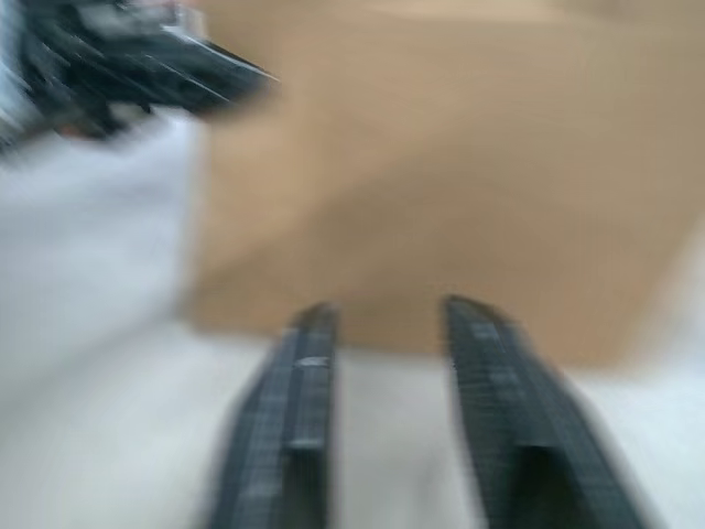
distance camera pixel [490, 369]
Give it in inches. 3 inches.
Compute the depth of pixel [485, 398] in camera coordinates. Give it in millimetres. 68 millimetres.
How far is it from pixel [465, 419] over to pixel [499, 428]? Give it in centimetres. 1 centimetre.
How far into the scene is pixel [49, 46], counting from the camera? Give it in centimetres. 17 centimetres.
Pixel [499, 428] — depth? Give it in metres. 0.06 metres.
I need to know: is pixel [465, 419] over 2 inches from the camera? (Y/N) Y.
